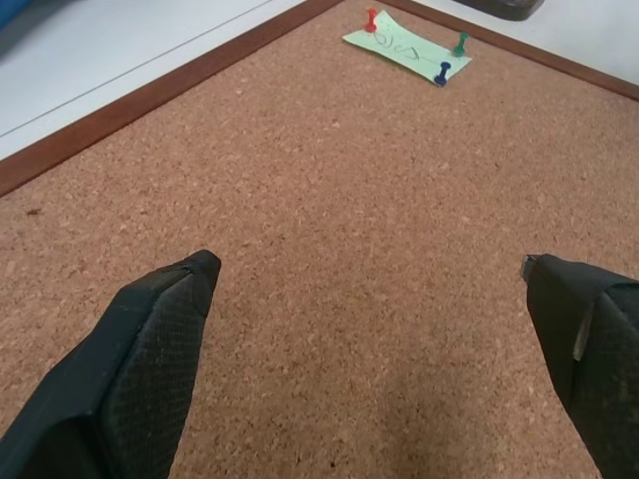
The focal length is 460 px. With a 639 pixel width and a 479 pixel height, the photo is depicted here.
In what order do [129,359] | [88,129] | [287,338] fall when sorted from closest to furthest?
[129,359], [287,338], [88,129]

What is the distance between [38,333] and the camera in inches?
6.05

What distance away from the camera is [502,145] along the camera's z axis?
9.65 inches

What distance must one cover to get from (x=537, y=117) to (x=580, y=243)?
0.326 ft

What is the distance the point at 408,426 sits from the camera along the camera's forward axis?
0.473 ft

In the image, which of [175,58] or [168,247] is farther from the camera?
[175,58]

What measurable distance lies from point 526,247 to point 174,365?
0.17 m

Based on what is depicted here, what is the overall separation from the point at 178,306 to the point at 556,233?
18.3cm

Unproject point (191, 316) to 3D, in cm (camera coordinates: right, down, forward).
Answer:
(-2.4, 1.5, 8.7)

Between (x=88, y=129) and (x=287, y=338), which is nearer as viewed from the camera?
(x=287, y=338)

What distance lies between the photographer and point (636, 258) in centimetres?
20.1

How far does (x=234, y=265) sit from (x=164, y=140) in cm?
8.3

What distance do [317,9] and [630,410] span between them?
32.4cm

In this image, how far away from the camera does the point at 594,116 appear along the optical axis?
27.7 cm

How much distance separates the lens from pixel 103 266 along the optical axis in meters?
0.17

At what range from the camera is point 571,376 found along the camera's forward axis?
0.08 metres

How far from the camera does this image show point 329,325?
0.541 feet

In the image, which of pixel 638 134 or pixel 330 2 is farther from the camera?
pixel 330 2

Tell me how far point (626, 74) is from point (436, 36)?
16.0 cm

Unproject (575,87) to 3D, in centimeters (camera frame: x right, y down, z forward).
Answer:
(17.2, -10.2, 29.7)

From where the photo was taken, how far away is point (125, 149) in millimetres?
214

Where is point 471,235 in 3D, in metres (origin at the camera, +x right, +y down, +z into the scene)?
(0.067, -0.002, 0.199)

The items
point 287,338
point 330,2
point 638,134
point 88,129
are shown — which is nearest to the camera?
point 287,338
